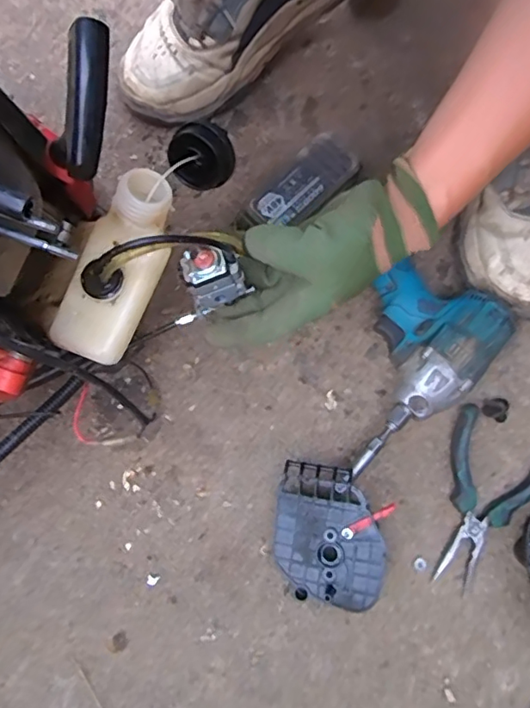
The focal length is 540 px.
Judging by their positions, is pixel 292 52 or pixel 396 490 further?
pixel 292 52

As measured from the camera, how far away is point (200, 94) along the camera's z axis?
519 millimetres

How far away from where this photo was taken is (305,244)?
0.338 m

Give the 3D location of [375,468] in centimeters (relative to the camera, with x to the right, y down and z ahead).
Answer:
(9.8, 10.1, 48.0)

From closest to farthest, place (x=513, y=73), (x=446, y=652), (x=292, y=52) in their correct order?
1. (x=513, y=73)
2. (x=446, y=652)
3. (x=292, y=52)

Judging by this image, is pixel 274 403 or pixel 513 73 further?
pixel 274 403

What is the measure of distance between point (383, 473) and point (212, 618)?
190 mm

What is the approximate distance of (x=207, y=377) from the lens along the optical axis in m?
0.503

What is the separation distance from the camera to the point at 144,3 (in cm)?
57.1

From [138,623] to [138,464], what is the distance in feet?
0.431

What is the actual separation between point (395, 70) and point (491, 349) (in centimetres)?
31.9

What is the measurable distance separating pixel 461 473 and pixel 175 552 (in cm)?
25.5

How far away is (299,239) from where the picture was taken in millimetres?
341

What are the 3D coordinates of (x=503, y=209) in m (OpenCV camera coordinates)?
(0.208, -0.125, 0.472)

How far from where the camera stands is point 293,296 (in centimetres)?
38.0

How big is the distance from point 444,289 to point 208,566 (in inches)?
13.24

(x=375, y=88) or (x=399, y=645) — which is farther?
(x=375, y=88)

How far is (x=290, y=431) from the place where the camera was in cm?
48.8

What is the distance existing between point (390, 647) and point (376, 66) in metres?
0.555

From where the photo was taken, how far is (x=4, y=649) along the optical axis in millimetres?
461

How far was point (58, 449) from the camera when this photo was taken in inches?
19.19

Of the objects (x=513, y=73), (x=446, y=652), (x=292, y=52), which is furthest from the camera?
(x=292, y=52)

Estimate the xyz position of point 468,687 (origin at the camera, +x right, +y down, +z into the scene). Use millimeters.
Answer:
(165, 271, 441)
